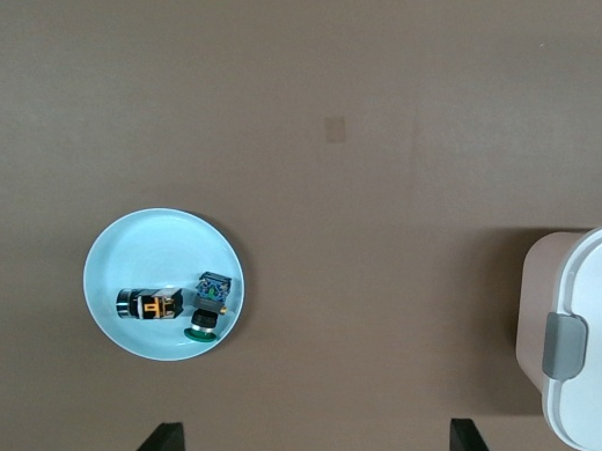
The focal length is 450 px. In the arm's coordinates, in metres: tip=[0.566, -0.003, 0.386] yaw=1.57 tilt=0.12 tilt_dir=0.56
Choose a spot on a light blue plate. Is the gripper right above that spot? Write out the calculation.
Light blue plate: at (155, 248)
Where the gripper would land: (319, 251)
Gap right in the picture ≈ -0.195 m
Gap up in the picture ≈ 0.011 m
Picture right, in the arm's axes = (cos(yaw), sin(yaw)) = (cos(1.57), sin(1.57)) = (0.001, 1.000)
Picture up, in the arm's axes = (-sin(yaw), cos(yaw)) = (-1.000, 0.001)
Move = gap right × picture right + gap up × picture up = -0.195 × (0.001, 1.000) + 0.011 × (-1.000, 0.001) = (-0.011, -0.195) m
New position = tip + move = (0.566, -0.003) + (-0.011, -0.195) = (0.555, -0.198) m
Distance to move = √((-0.011)² + (-0.195)²) = 0.195 m
Lined up (within 0.02 m)? 0.195 ≥ 0.02, so no
